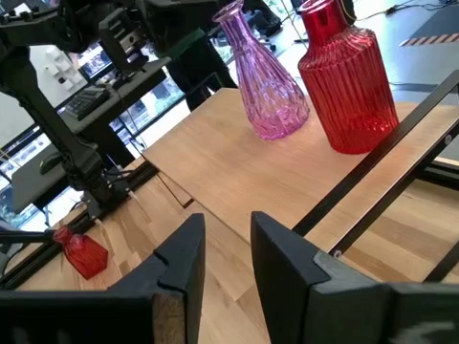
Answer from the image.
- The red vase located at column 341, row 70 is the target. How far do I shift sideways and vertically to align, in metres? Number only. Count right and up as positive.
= [+0.095, +0.046]
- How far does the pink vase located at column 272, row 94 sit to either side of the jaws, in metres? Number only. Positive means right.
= +0.068
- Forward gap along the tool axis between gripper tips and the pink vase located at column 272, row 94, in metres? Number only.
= 0.249
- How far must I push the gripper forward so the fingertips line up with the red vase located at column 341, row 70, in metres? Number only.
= 0.144
